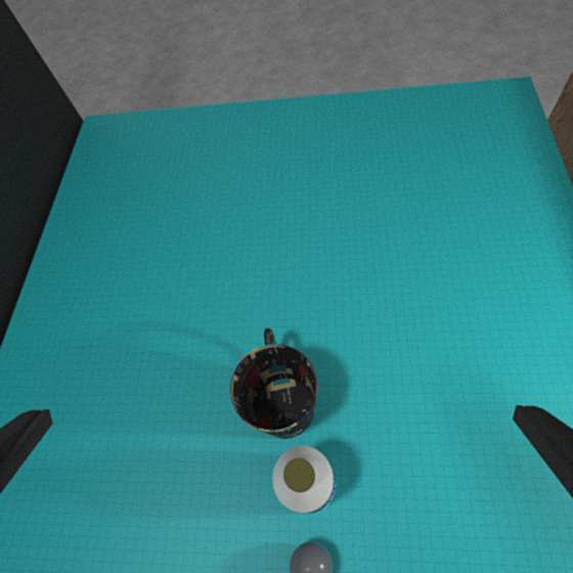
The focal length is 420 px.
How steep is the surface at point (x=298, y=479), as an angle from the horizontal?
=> 0 deg
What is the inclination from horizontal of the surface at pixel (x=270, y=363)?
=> 85 deg
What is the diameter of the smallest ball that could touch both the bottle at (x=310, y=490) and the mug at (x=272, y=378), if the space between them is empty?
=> 2 cm
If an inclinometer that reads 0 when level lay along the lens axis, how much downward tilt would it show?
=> 61 deg
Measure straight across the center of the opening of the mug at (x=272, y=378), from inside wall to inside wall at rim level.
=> 10 cm
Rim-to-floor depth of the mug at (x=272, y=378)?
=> 11 cm
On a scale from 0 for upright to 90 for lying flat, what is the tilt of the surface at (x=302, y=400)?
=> 90 deg
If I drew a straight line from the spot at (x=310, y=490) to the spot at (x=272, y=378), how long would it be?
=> 18 cm
